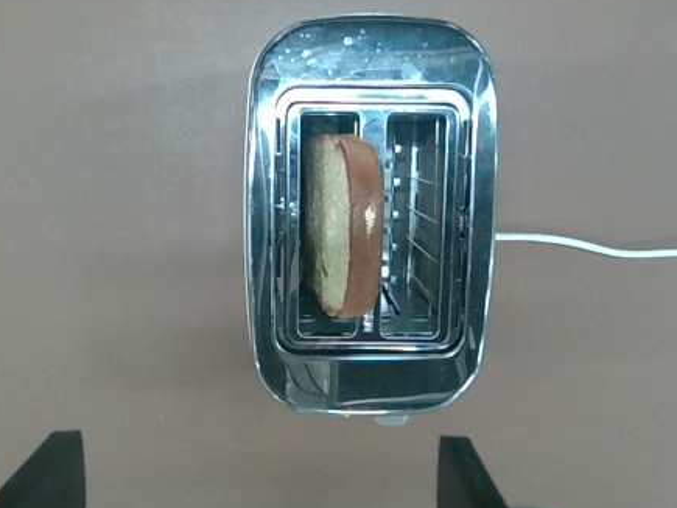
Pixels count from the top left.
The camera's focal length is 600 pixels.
depth to the spot at (487, 127):
36.4 cm
depth to the toaster located at (372, 381):
38.6 cm
depth to the spot at (526, 398):
59.4 cm
depth to the spot at (249, 167):
36.5 cm
depth to the spot at (61, 56):
51.2 cm
depth to the spot at (564, 507):
61.7 cm
the spot at (411, 357)/the spot at (478, 479) closer to camera:
The spot at (478, 479)
